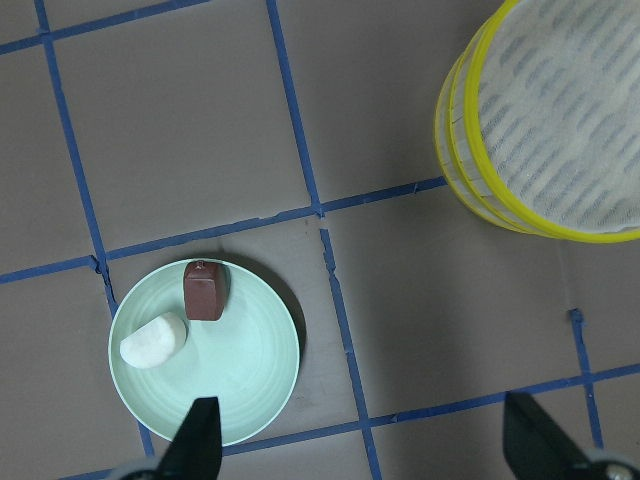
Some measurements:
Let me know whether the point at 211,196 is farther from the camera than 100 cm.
nope
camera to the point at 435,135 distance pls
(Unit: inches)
about 18.7 in
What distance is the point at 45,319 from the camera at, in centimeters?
about 51.2 cm
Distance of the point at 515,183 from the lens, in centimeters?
about 39.3 cm
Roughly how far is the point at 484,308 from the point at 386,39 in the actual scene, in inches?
about 11.8 in
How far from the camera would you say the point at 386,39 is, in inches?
about 18.8 in
